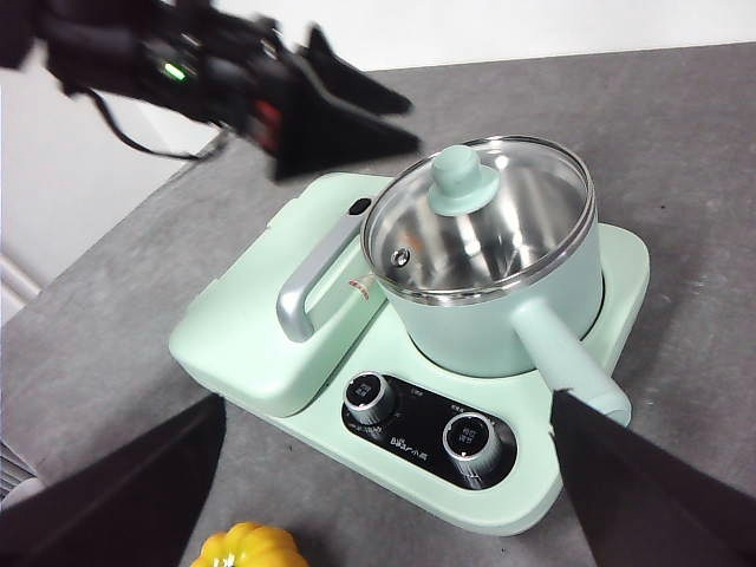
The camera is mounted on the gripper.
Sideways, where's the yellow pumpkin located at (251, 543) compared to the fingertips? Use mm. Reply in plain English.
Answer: To line the gripper up with the yellow pumpkin located at (251, 543), it needs to move 90 millimeters to the left.
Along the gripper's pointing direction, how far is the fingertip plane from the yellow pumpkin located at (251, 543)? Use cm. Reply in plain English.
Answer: Along the tool axis, the yellow pumpkin located at (251, 543) sits beyond the tool tip by 16.2 centimeters.
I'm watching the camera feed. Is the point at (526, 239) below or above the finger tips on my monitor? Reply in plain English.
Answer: In the 2D image, the point at (526, 239) is above the finger tips.
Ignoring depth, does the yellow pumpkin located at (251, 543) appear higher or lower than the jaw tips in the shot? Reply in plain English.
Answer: In the shot, the yellow pumpkin located at (251, 543) appears lower than the jaw tips.
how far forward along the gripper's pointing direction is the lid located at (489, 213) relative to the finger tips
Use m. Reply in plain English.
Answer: In the pointing direction, the distance still to close between the jaws and the lid located at (489, 213) is 0.232 meters.
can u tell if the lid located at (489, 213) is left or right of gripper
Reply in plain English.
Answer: To bring the tool in line with the lid located at (489, 213), nudge it right.
